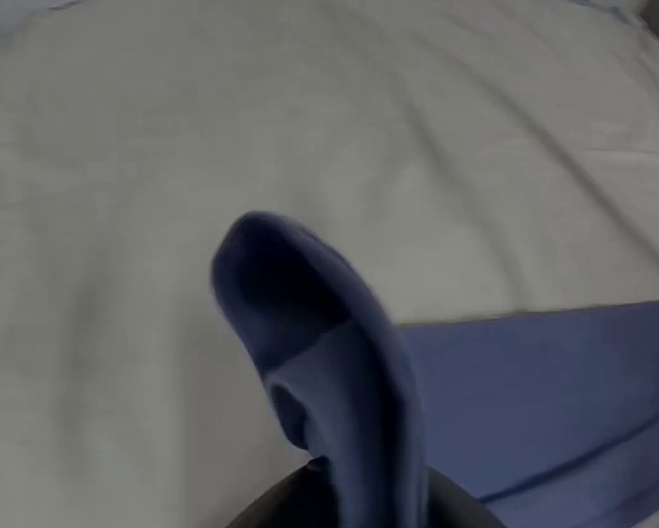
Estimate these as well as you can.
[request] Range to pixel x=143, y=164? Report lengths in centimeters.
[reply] About 29.3 cm.
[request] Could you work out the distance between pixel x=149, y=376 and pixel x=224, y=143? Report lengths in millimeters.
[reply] My estimate is 204 mm.
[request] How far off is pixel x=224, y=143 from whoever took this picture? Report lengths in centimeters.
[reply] The camera is 30.2 cm from pixel x=224, y=143.
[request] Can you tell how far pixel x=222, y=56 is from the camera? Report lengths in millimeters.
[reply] Maybe 386 mm.
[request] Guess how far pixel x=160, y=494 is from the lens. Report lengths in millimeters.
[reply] It's 169 mm away.
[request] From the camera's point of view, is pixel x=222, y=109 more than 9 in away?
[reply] Yes.
